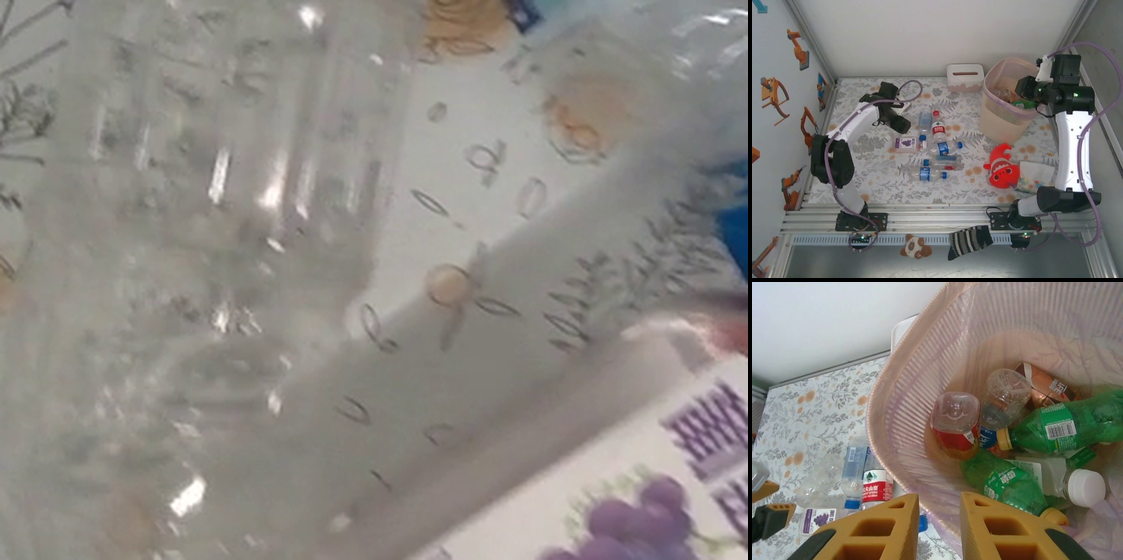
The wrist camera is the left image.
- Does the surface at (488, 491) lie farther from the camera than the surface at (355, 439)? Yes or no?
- no
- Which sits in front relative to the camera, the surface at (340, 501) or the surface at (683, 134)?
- the surface at (683, 134)
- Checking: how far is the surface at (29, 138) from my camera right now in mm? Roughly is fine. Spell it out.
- two hundred one millimetres
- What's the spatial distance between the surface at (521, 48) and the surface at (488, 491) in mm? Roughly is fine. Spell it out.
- ninety-four millimetres
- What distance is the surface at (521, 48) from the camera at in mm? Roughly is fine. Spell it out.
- two hundred two millimetres
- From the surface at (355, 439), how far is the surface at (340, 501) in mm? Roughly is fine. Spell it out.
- fifteen millimetres
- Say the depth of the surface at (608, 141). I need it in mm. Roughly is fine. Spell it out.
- two hundred five millimetres
